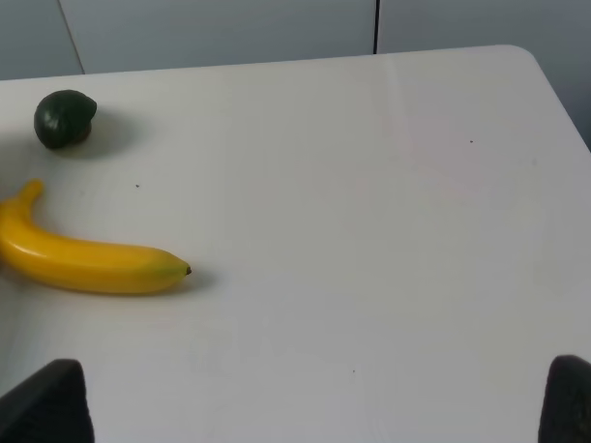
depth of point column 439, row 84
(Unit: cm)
Its depth is about 60.9 cm.

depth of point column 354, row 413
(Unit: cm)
Its depth is about 38.1 cm.

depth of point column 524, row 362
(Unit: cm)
Its depth is about 40.4 cm.

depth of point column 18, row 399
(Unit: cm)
Its depth is about 10.0 cm.

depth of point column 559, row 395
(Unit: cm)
Its depth is about 12.0 cm.

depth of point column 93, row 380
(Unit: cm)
Its depth is about 39.9 cm.

